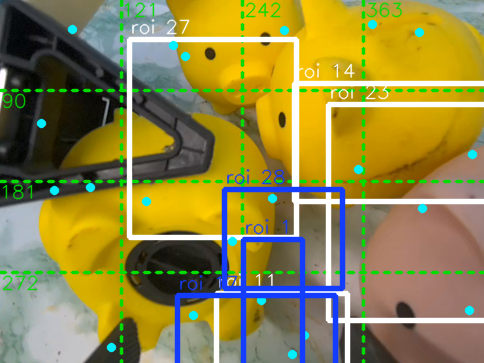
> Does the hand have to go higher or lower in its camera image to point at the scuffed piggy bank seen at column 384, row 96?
Up
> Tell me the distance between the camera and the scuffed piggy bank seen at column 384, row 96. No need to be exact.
135 mm
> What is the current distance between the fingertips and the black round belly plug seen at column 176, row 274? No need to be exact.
43 mm
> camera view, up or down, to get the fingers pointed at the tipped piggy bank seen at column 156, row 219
Up
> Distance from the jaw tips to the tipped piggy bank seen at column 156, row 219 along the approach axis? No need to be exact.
33 mm
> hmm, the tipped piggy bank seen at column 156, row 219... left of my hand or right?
Left
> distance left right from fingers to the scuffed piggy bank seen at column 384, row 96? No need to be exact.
66 mm right
